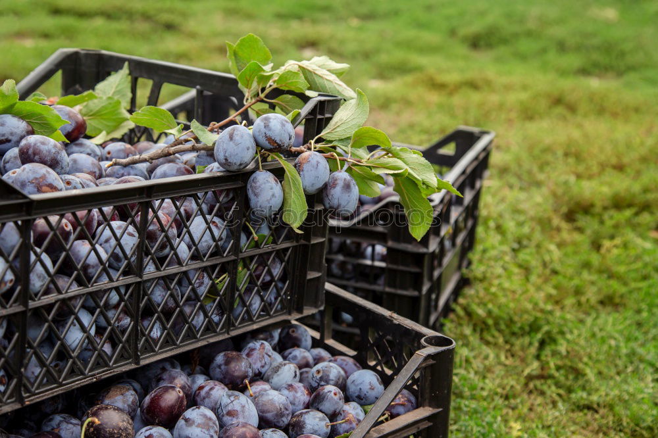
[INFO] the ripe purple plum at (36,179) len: 5.4 centimeters
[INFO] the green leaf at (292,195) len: 7.3 centimeters
